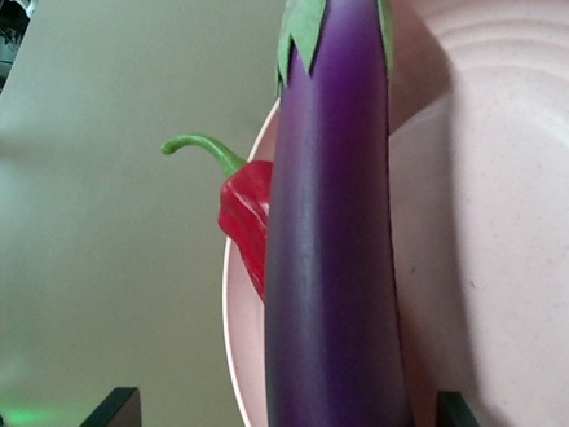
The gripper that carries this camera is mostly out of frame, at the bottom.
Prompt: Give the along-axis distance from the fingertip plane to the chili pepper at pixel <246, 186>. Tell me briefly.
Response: Roughly 4.1 centimetres.

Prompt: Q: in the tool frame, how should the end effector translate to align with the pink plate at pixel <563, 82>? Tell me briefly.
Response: Just 8.5 centimetres to the right and 10.8 centimetres up.

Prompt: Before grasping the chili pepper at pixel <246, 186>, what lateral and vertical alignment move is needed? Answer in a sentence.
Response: That's 1.9 centimetres to the left and 7.6 centimetres up.

